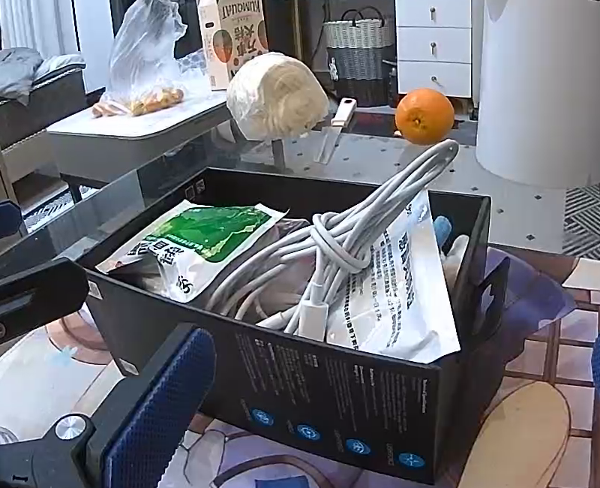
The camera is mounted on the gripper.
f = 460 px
<question>What's the range from the camera to the surface at (371, 57)?</question>
<answer>80.2 inches</answer>
<question>Give the pixel coordinates of a green sachet.</question>
<answer>(203, 242)</answer>
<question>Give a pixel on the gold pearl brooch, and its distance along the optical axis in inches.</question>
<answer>not in this picture</answer>
<question>How far does the white sachet seen at (406, 298) lie from the point of view of this shot?</question>
<answer>6.1 inches</answer>
